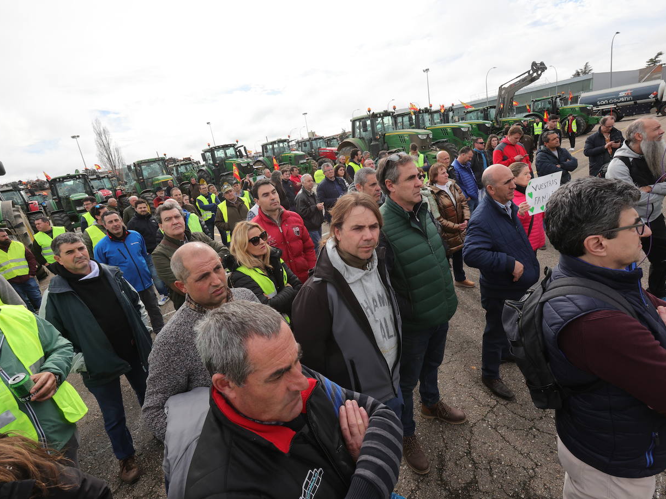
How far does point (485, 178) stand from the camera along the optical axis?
2662 mm

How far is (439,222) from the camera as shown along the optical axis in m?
4.11

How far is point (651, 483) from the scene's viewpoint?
1.41 metres

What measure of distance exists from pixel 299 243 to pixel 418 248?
5.56 feet

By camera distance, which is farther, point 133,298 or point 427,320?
point 133,298

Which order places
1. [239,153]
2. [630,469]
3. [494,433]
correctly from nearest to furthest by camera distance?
[630,469] < [494,433] < [239,153]

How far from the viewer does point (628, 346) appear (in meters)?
1.15

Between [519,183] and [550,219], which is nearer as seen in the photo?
[550,219]

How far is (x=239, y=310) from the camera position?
112cm

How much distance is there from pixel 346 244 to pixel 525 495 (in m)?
1.92

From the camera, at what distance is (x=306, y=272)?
3.76 meters

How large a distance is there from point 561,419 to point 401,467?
4.43ft

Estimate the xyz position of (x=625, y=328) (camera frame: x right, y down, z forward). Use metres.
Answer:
(1.01, 0.27, 1.16)

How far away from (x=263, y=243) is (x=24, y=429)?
1688 millimetres

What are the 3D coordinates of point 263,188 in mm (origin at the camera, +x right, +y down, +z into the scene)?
(-735, -644, 3511)

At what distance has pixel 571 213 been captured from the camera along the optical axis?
4.53ft

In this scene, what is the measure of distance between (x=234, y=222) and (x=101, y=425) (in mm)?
3546

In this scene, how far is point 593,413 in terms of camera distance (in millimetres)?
1342

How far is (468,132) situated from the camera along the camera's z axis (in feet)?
52.6

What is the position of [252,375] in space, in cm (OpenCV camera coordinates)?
(-25, 39, 103)

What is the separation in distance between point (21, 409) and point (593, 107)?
38.7 m

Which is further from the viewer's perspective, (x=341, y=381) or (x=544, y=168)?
(x=544, y=168)

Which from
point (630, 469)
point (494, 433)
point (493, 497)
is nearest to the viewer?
point (630, 469)
